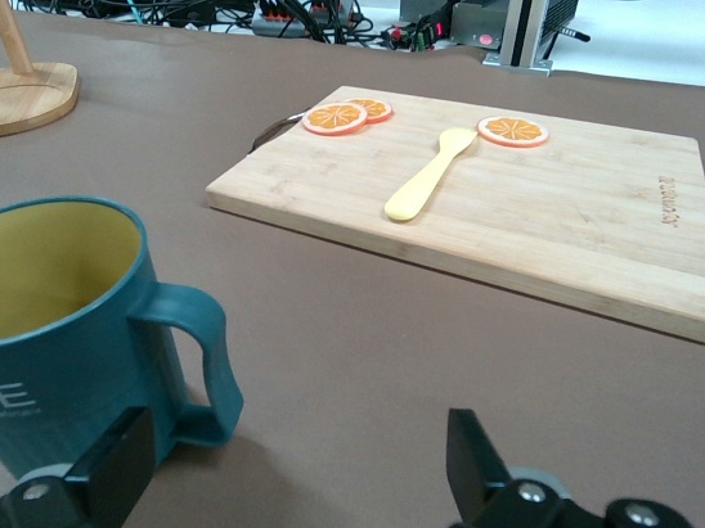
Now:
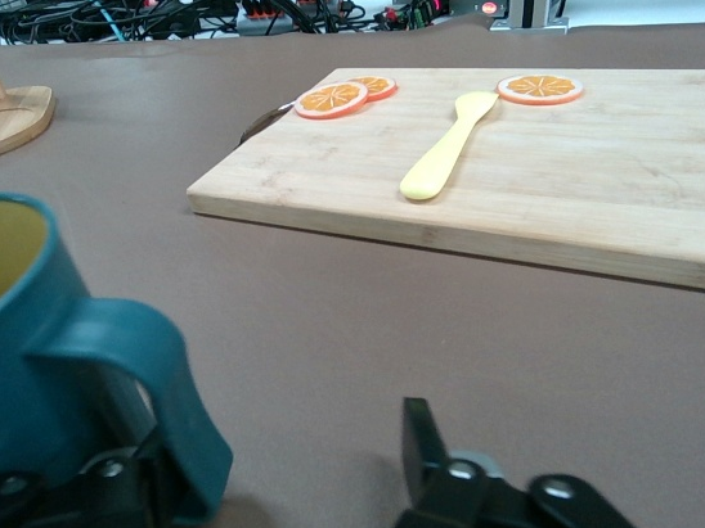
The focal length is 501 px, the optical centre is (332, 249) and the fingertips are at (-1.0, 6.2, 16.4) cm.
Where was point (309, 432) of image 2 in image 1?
[297, 392]
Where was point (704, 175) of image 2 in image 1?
[622, 225]
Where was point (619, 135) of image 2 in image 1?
[567, 182]
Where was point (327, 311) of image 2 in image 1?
[316, 302]
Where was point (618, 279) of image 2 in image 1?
[542, 301]
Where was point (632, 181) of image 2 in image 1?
[567, 224]
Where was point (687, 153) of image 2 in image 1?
[615, 205]
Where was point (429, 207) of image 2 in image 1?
[405, 227]
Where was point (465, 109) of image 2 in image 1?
[447, 143]
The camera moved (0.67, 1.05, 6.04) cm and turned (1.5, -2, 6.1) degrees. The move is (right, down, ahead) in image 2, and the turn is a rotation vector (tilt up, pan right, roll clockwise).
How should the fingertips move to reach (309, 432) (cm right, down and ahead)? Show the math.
Same point in image 1: (297, 392)
Lens distortion: small
With the camera's turn undone = (297, 392) rotated by (-1.5, 2, -6.1) degrees = (330, 408)
Parallax in y = 408 - 432 = -24 px
Pixels from centre = 408 - 249 = 159 px
Depth = (focal length × move down - pixels from centre × move ahead) / parallax = (501 × 1.05 - 159 × 6.04) / (-24) = (526.05 - 960.36) / (-24) = -434.31 / (-24) = 18.1 cm
Right of the camera = (x - centre x) × depth / focal length = (309 - 332) × 18.1 / 501 = -0.8 cm
Down from the camera = (y - centre y) × depth / focal length = (432 - 249) × 18.1 / 501 = 6.6 cm
From the fingertips = (right, down, depth) - fingertips = (-0.8, 6.6, 18.1) - (-1.0, 6.2, 16.4) = (0.2, 0.4, 1.7) cm
Between the fingers? no
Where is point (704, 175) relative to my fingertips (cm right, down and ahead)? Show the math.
Same point in image 1: (622, 225)
Lens distortion: small
With the camera's turn undone = (622, 225) rotated by (-1.5, 2, -6.1) degrees = (642, 206)
Parallax in x = 642 - 704 = -62 px
Pixels from centre = 642 - 332 = 310 px
Depth = (focal length × move right - pixels from centre × move ahead) / parallax = (501 × 0.67 - 310 × 6.04) / (-62) = (335.67 - 1872.4) / (-62) = -1536.73 / (-62) = 24.8 cm
Right of the camera ≈ 18.7 cm
Down from the camera ≈ -3.7 cm
From the fingertips = (right, down, depth) - fingertips = (18.7, -3.7, 24.8) - (-1.0, 6.2, 16.4) = (19.7, -9.9, 8.4) cm
Between the fingers? no
